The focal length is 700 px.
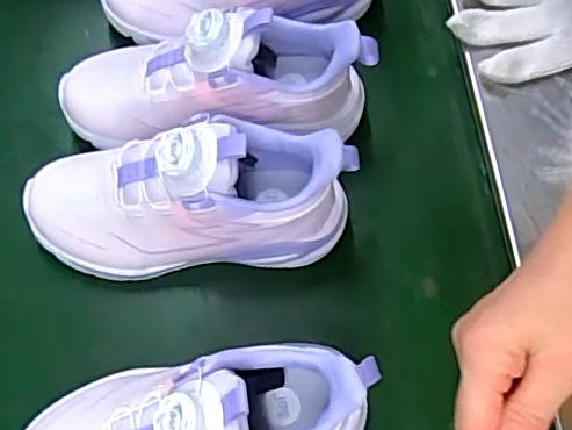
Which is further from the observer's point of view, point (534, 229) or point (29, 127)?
point (29, 127)

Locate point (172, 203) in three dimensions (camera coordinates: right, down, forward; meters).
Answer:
(-0.067, -0.007, 0.417)

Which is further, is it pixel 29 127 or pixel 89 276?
pixel 29 127

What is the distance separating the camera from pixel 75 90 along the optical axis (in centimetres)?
48.6

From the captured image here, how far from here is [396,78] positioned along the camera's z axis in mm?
544

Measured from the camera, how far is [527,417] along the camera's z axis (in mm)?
314

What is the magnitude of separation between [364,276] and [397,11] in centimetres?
22.3

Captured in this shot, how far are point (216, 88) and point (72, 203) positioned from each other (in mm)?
116

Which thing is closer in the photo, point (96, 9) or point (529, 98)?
point (529, 98)

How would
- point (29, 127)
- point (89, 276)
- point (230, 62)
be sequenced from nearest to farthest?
point (230, 62) < point (89, 276) < point (29, 127)

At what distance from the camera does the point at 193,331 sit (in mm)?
465

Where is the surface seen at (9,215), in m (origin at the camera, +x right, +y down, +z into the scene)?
(-0.192, 0.000, 0.492)

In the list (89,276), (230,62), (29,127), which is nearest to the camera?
(230,62)

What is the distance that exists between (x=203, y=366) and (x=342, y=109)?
0.685 feet

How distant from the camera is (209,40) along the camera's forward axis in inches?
16.71

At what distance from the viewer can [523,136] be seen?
0.49m

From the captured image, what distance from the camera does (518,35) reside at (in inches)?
20.11

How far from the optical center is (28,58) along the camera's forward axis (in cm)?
55.0

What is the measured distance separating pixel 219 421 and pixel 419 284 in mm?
185

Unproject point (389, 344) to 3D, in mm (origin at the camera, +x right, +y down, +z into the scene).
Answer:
(67, 84, 456)

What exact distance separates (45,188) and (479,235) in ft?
0.96

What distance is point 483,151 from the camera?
0.51 meters

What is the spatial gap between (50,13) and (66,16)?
14 mm
